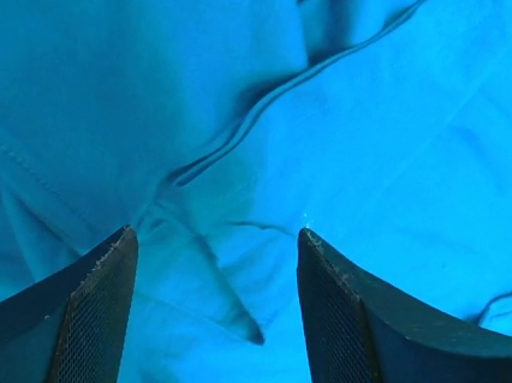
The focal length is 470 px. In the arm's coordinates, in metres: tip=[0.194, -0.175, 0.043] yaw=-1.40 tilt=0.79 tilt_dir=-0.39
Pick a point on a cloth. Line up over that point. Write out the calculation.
Cloth: at (219, 70)
Spot straight below the gripper: (195, 232)
Offset right in the image ≈ 0.006 m
Offset up in the image ≈ 0.055 m
Image right, in the arm's axes = (cos(yaw), sin(yaw)) = (cos(-1.40), sin(-1.40)) = (0.170, -0.985)
Image up, in the arm's axes = (-sin(yaw), cos(yaw)) = (0.985, 0.170)
Move = offset right × image right + offset up × image up = 0.006 × (0.170, -0.985) + 0.055 × (0.985, 0.170) = (0.055, 0.003) m
New position = tip + move = (0.194, -0.175) + (0.055, 0.003) = (0.249, -0.172) m
Distance to move = √(0.055² + 0.003²) = 0.055 m
Already lined up (within 0.02 m)? 0.055 ≥ 0.02, so no
